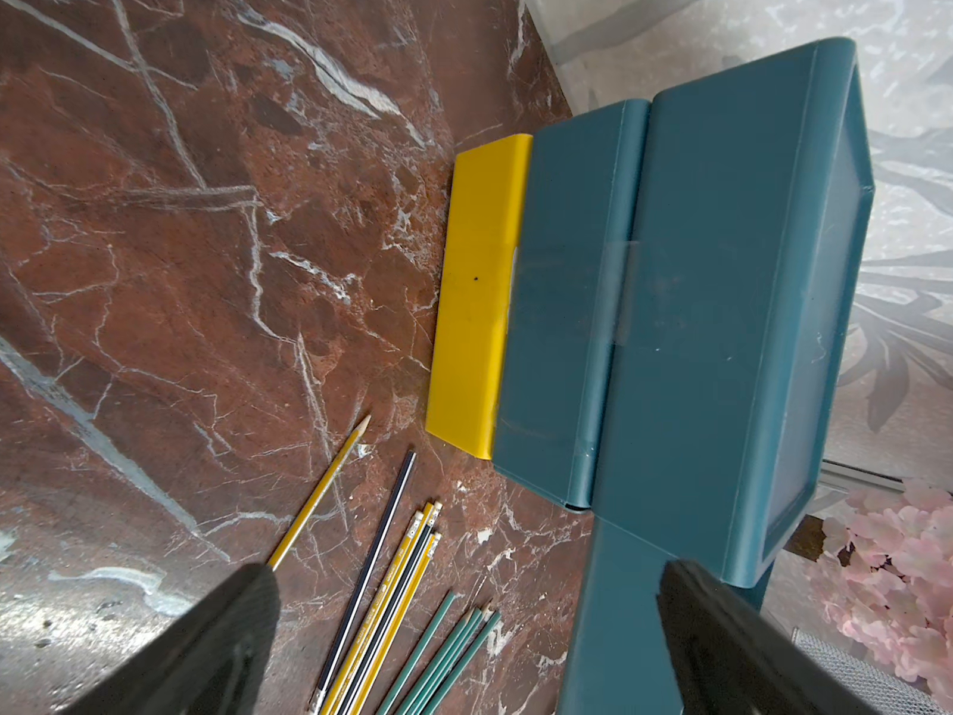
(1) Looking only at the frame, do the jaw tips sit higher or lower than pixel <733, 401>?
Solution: lower
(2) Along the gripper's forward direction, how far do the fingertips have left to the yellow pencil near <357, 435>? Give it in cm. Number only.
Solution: 16.5
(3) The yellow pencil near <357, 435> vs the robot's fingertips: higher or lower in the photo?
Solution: higher
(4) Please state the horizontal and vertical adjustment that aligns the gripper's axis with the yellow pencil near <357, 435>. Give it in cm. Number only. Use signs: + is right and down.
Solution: (-7.8, 8.6)
